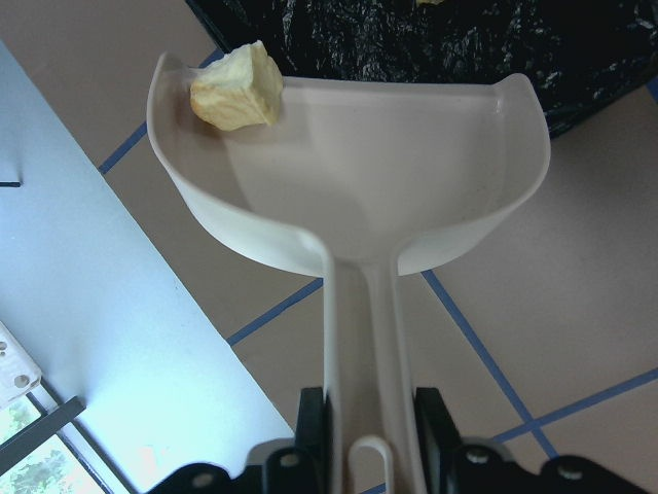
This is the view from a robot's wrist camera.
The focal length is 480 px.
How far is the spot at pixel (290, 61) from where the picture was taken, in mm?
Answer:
400 mm or so.
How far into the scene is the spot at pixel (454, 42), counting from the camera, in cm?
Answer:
About 36.3 cm.
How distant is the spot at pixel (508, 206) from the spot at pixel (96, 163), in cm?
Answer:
46.4 cm
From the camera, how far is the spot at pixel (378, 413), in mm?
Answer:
Estimated at 144 mm.
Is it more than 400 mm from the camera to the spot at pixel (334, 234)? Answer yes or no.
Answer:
No.
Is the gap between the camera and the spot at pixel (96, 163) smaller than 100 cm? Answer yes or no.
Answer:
Yes.
